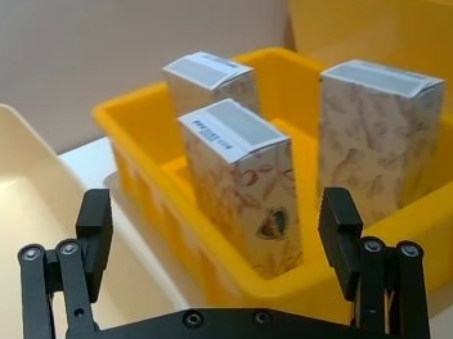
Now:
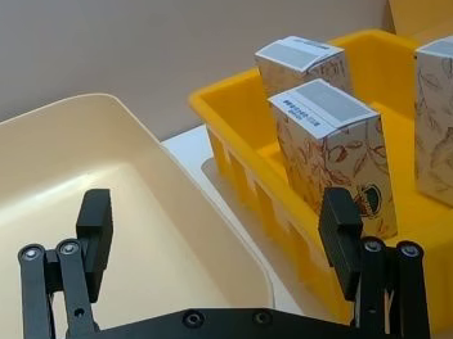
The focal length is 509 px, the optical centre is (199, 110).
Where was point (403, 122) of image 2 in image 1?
[308, 142]
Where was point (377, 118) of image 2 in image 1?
[287, 142]
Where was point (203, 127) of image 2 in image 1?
[105, 142]
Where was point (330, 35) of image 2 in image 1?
[234, 51]
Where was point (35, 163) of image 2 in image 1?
out of view
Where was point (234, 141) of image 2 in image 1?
[140, 158]
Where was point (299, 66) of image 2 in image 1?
[208, 84]
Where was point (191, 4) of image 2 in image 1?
[96, 12]
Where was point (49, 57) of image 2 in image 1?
out of view
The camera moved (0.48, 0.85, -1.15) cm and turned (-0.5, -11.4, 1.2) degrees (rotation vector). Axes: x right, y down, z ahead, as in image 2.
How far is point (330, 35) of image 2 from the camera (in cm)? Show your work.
Same point in image 1: (234, 51)
Lens distortion: small
Corrected for the turn = (234, 51) rotated by (0.5, 11.4, -1.2) degrees = (337, 43)
Disparity in y = 43 − 35 = 8 px, too small to triangulate
Depth ≈ 55.6 cm
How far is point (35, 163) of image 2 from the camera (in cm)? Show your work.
Same point in image 1: out of view, so can't triangulate
Depth ≈ 45.6 cm
